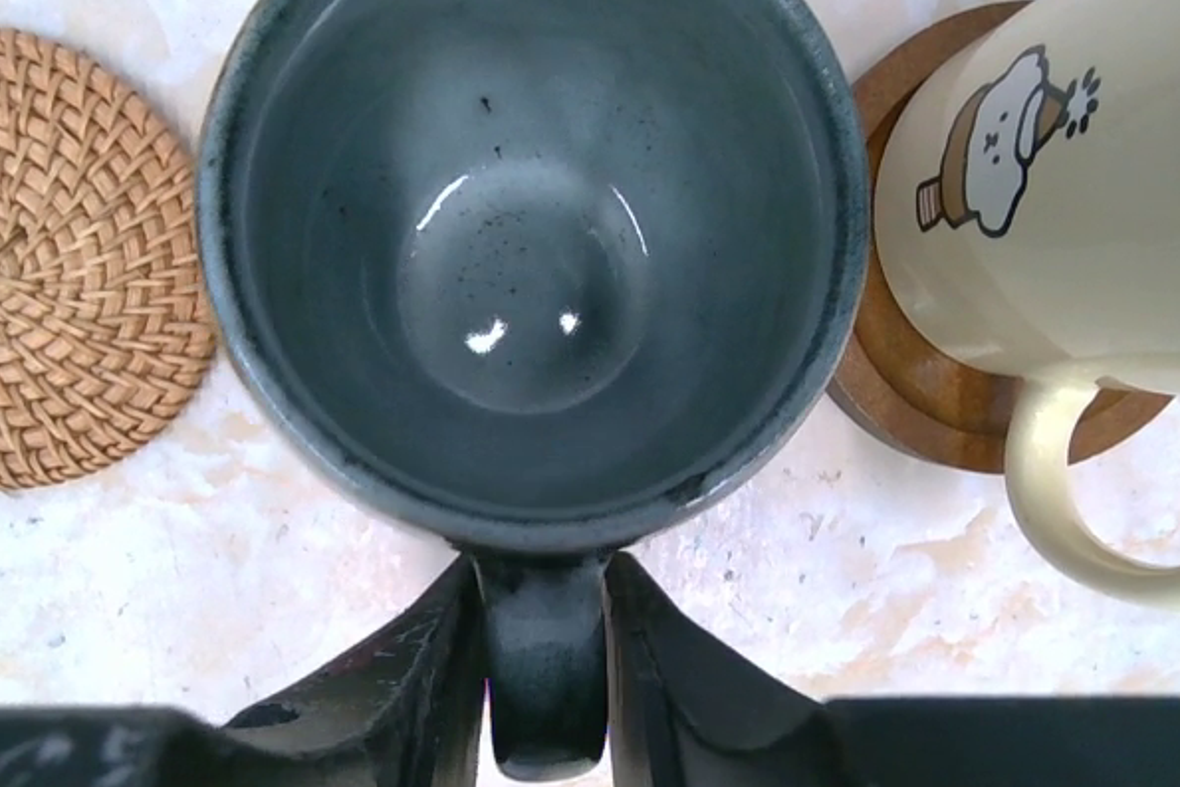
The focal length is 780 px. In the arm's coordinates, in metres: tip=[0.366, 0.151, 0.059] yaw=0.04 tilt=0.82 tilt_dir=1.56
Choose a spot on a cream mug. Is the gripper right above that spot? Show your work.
Cream mug: pixel (1040, 183)
Spot straight below the gripper: (547, 567)
Offset right in the image ≈ 0.077 m
Offset up in the image ≈ 0.066 m
Image right, in the arm's axes = (cos(yaw), sin(yaw)) = (cos(0.04), sin(0.04)) = (0.999, 0.040)
Image up, in the arm's axes = (-sin(yaw), cos(yaw)) = (-0.040, 0.999)
Move = offset right · image right + offset up · image up = 0.077 · (0.999, 0.040) + 0.066 · (-0.040, 0.999) = (0.074, 0.069) m
Goal = tip + move = (0.366, 0.151) + (0.074, 0.069) = (0.440, 0.220) m
Length of the move = √(0.074² + 0.069²) = 0.101 m
Lined up (within 0.02 m)? 0.101 ≥ 0.02, so no
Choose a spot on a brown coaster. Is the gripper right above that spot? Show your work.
Brown coaster: pixel (72, 318)
Spot straight below the gripper: (547, 567)
Offset right in the image ≈ -0.105 m
Offset up in the image ≈ 0.050 m
Image right, in the arm's axes = (cos(yaw), sin(yaw)) = (cos(0.04), sin(0.04)) = (0.999, 0.040)
Image up, in the arm's axes = (-sin(yaw), cos(yaw)) = (-0.040, 0.999)
Move = offset right · image right + offset up · image up = -0.105 · (0.999, 0.040) + 0.050 · (-0.040, 0.999) = (-0.107, 0.046) m
Goal = tip + move = (0.366, 0.151) + (-0.107, 0.046) = (0.259, 0.197) m
Length of the move = √((-0.107)² + 0.046²) = 0.116 m
Lined up (within 0.02 m)? 0.116 ≥ 0.02, so no
